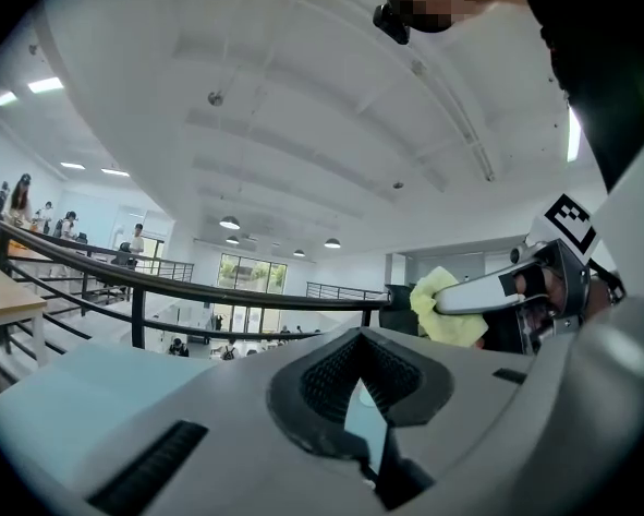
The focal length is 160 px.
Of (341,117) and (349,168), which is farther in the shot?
(349,168)

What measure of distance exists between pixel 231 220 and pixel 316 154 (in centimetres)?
261.4

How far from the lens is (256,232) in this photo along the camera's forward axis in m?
6.747

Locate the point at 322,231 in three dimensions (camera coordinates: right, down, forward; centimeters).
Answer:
(-0.1, -111.6, 685.9)

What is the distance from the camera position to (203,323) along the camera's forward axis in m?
6.004

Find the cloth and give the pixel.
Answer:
[461, 330]

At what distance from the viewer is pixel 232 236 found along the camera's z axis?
20.861 ft

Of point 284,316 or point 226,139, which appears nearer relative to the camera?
point 226,139

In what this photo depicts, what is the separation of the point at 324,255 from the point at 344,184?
3.456 meters

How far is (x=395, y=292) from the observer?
3.453 ft

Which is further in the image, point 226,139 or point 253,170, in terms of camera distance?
point 253,170

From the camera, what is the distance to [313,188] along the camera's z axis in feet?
14.500

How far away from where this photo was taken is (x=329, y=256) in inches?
270.06

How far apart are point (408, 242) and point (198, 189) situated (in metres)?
6.539

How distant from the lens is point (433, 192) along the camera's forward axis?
3.675 meters

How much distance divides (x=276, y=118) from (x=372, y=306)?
332.9 centimetres

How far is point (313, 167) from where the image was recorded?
358.3 centimetres

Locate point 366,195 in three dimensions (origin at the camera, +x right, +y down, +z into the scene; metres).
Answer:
(1.305, -1.803, 4.461)
